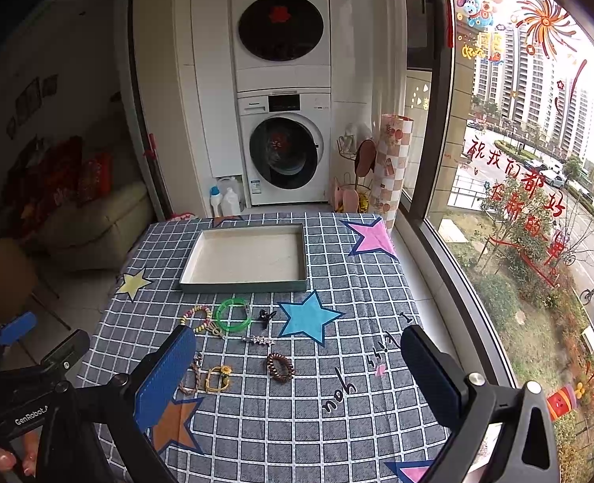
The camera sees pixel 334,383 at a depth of 36.0 cm.
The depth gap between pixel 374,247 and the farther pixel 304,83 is 66.2 cm.
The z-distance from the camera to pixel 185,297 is 51.5 cm.
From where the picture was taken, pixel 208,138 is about 151.3 cm away.
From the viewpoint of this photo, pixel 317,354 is 40.6 cm away.
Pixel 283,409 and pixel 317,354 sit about 11.9 cm from each other.
